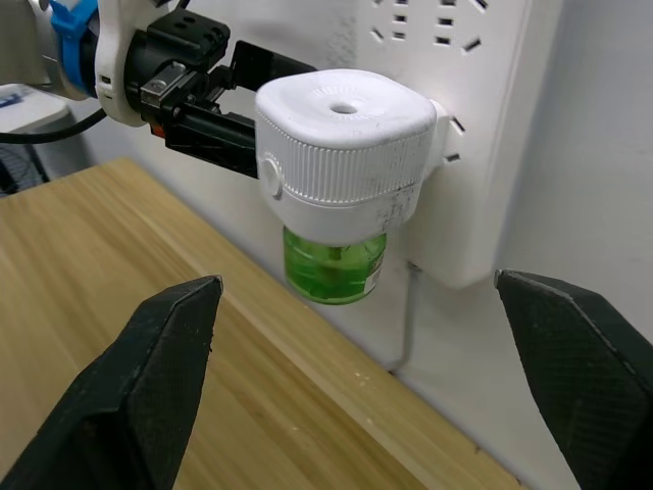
In terms of distance to the camera, between the surface at [429, 415] and the rounded white heater @ [347, 138] the larger belongs to the surface at [429, 415].
In terms of distance to the camera, between the surface at [329, 216] and the surface at [567, 328] the larger belongs to the surface at [329, 216].
In terms of distance to the camera, between the surface at [329, 93] and the surface at [170, 83] the larger belongs to the surface at [170, 83].
The camera sees the surface at [559, 125] at a depth of 17 centimeters.
Relative to the camera, the surface at [618, 165] sits at a depth of 17 centimeters.
